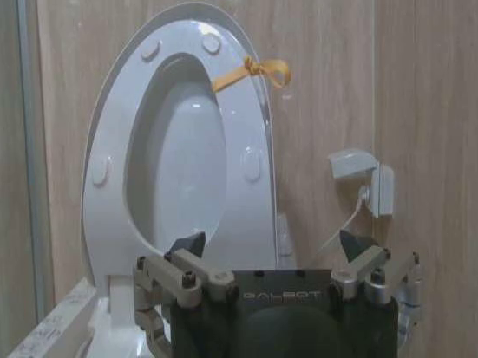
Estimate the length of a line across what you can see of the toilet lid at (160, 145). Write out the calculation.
Actual size ≈ 33.9 cm
Edges: (87, 150), (270, 138)
Size in pixels = √((270 - 87)² + (150 - 138)²) = 183 px
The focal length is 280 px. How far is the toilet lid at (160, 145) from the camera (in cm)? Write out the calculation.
Depth = focal length · actual size / size in pixels = 280 · 33.9 / 183 = 51.9 cm
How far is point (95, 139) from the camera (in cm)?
51.0
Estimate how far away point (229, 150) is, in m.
0.476
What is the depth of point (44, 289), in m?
0.892
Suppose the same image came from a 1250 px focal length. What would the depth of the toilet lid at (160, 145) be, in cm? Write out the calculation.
Depth = focal length · actual size / size in pixels = 1250 · 33.9 / 183 = 231.6 cm
